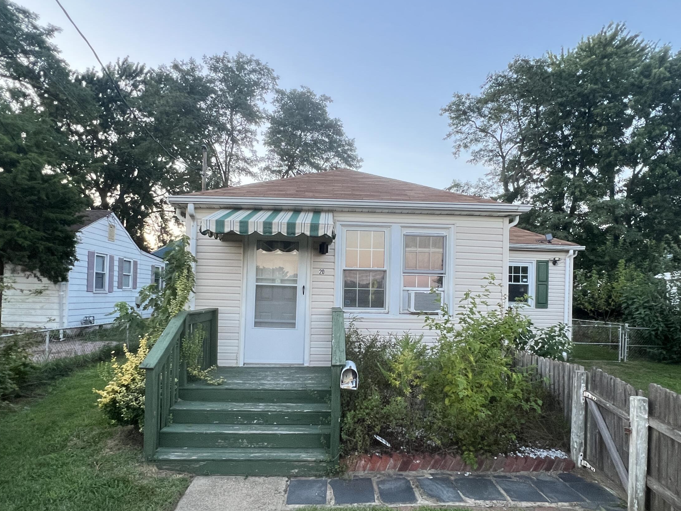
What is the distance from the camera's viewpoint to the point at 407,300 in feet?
20.5

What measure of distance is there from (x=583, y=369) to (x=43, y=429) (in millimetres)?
6129

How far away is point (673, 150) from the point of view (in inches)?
869

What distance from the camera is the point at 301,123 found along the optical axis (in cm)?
2724

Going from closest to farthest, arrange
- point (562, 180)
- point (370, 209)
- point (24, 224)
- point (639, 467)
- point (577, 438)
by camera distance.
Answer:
point (639, 467) < point (577, 438) < point (370, 209) < point (24, 224) < point (562, 180)

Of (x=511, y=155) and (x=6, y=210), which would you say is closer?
(x=6, y=210)

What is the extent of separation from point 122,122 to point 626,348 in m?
28.1

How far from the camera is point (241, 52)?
2655cm

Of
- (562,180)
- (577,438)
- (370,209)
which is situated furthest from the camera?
(562,180)

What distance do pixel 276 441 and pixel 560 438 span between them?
3007 millimetres

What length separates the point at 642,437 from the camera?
2.90 m

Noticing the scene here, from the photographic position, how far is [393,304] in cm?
624

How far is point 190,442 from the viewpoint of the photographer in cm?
394

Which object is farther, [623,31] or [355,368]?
[623,31]

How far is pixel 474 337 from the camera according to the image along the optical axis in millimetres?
4205

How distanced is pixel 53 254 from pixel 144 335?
901cm

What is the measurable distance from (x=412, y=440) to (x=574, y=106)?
81.3ft

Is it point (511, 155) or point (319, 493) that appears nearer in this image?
point (319, 493)

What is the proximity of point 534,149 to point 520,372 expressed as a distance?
22.9 meters

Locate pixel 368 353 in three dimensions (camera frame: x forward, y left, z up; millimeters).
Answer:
(5090, -360, -1260)

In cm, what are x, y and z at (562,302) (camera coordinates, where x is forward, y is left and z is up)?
(1153, -648, -140)

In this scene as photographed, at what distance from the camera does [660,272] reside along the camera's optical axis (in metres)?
13.0

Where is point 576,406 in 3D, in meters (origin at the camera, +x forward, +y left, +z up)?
(3.89, -2.38, -1.53)
